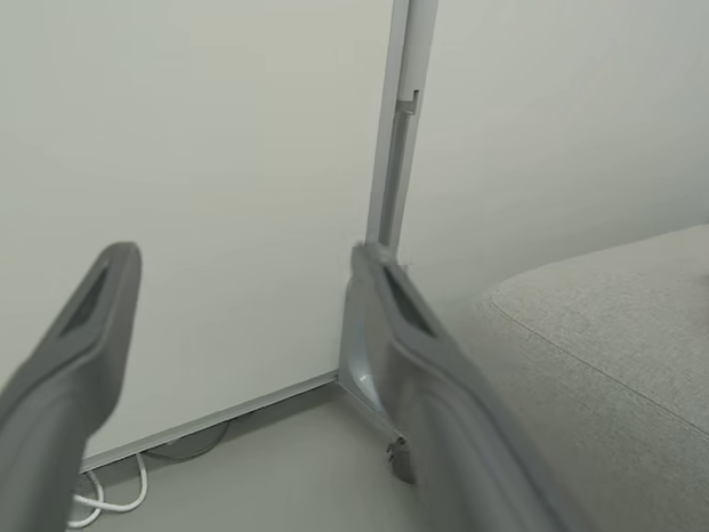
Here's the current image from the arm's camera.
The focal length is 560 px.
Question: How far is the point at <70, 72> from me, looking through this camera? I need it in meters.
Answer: 0.472

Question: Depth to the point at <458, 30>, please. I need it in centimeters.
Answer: 76.3

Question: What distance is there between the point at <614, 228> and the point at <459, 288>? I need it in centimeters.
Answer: 44.5

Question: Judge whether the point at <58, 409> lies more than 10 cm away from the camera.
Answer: No

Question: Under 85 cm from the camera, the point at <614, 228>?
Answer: No

